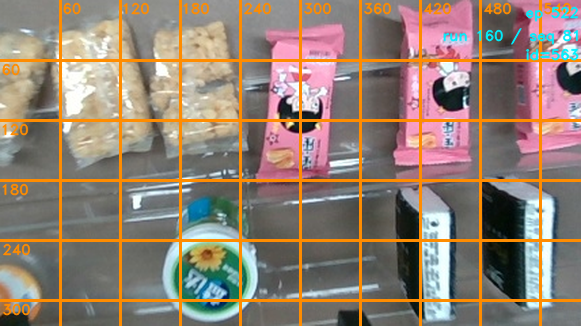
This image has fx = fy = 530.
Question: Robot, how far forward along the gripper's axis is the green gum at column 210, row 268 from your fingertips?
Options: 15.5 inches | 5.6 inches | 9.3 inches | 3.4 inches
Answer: 5.6 inches

